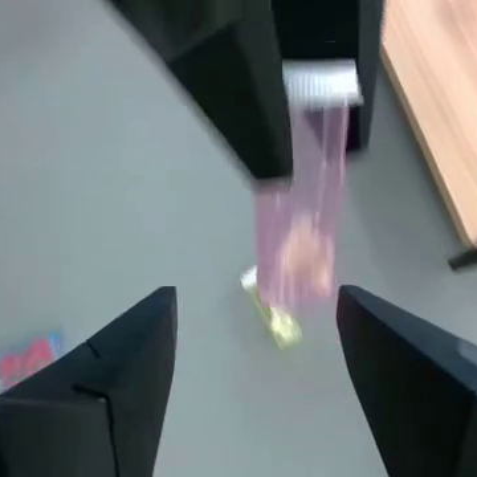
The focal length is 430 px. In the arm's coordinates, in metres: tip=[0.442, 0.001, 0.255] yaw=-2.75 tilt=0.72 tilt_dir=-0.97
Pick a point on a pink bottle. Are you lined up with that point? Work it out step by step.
Pink bottle: pixel (305, 199)
Going straight down, the gripper lands at: (295, 363)
Error right in the picture ~ 0.010 m
Error up in the picture ~ 0.025 m
Picture right, in the arm's axes = (cos(yaw), sin(yaw)) = (cos(-2.75), sin(-2.75)) = (-0.924, -0.382)
Picture up, in the arm's axes = (-sin(yaw), cos(yaw)) = (0.382, -0.924)
Move = error right * picture right + error up * picture up = 0.010 * (-0.924, -0.382) + 0.025 * (0.382, -0.924) = (0.000, -0.027) m
New position = tip + move = (0.442, 0.001) + (0.000, -0.027) = (0.442, -0.026) m
Length of the move = sqrt(0.000**2 + (-0.027)**2) = 0.027 m
Lined up (within 0.02 m)? 0.027 >= 0.02, so no
